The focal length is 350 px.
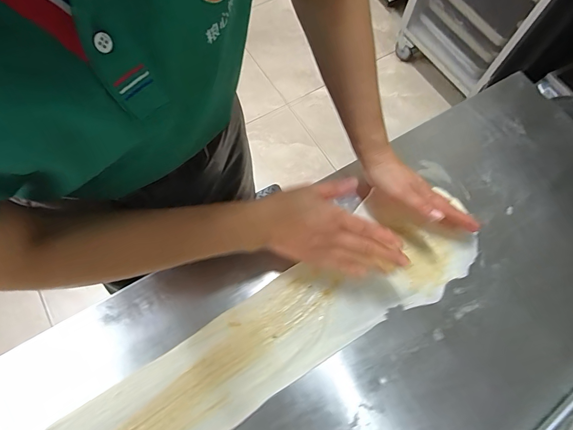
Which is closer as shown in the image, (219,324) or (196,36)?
(196,36)

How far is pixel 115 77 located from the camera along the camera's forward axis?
0.624 ft

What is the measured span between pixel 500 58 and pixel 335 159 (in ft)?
2.285

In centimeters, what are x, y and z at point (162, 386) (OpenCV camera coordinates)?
(-14.3, 19.9, 40.6)

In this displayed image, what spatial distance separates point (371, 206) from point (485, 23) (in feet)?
3.998

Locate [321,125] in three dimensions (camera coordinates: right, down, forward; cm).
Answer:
(15.1, -38.7, 153.3)

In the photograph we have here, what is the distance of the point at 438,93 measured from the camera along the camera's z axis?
1.631m

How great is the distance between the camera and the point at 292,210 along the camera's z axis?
14.88 inches

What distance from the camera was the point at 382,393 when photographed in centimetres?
41.1

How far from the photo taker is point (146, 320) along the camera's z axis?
1.417ft

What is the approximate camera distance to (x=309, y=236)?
373mm

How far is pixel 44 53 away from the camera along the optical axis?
166 millimetres

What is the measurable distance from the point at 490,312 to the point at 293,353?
0.830 feet

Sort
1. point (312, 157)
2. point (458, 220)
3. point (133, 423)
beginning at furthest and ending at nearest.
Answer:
1. point (312, 157)
2. point (458, 220)
3. point (133, 423)

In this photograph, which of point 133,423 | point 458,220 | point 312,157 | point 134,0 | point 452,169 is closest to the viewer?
point 134,0

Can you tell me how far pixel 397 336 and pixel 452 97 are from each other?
145.3cm

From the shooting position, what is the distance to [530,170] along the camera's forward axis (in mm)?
536

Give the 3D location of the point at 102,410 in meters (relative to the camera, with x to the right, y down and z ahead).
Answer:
(-0.212, 0.225, 0.401)

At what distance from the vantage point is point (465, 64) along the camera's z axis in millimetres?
1438

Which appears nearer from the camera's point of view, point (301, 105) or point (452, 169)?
point (452, 169)

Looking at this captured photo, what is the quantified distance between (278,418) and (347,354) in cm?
10.7

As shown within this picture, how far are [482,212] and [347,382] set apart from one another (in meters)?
0.294

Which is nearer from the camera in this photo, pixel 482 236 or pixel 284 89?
pixel 482 236
